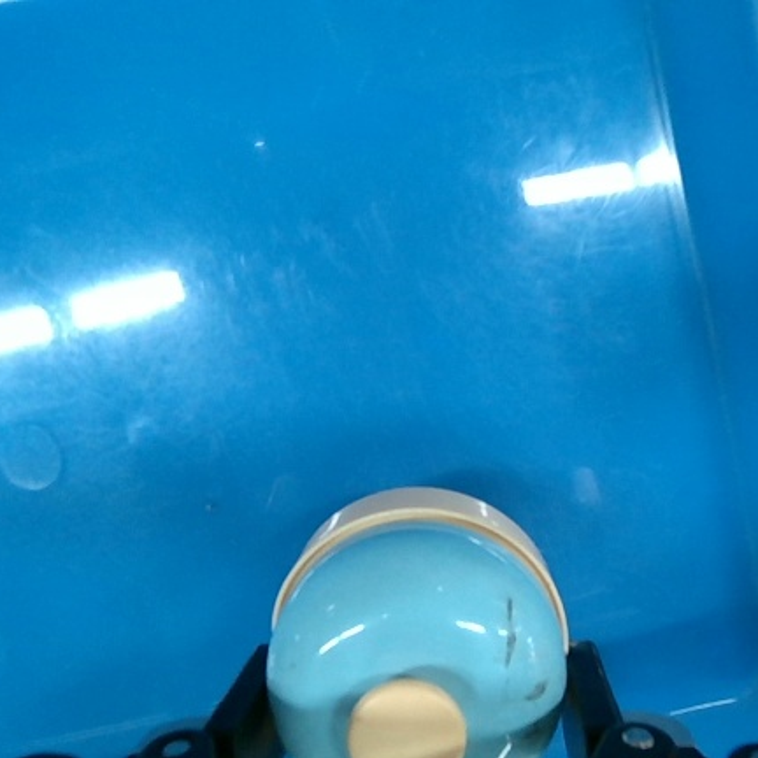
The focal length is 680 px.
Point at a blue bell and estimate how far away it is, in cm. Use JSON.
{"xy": [420, 676], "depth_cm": 11.3}
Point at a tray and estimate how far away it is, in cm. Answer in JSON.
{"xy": [430, 264], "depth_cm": 16.3}
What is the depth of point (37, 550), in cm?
17.5
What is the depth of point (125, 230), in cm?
16.2
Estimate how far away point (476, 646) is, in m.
0.115
